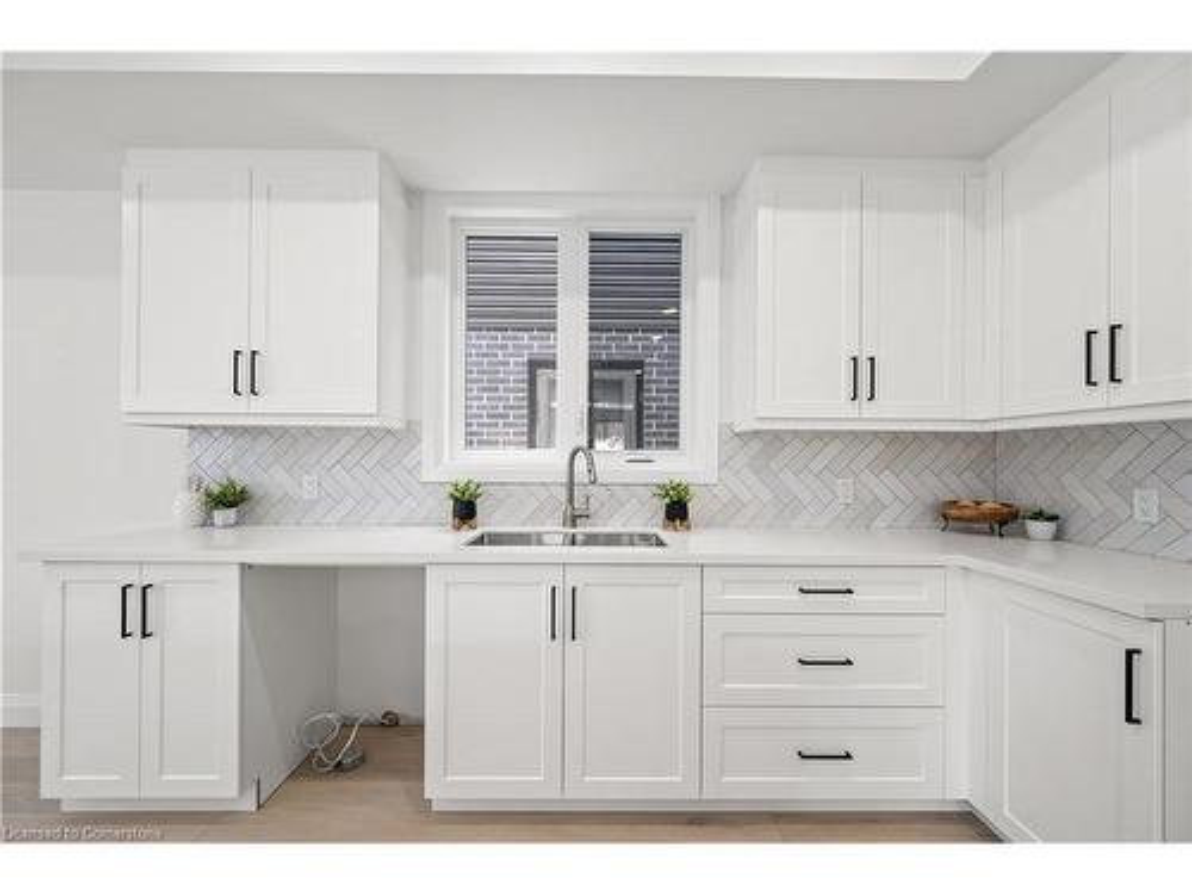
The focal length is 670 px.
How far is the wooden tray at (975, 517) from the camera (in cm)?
258.8
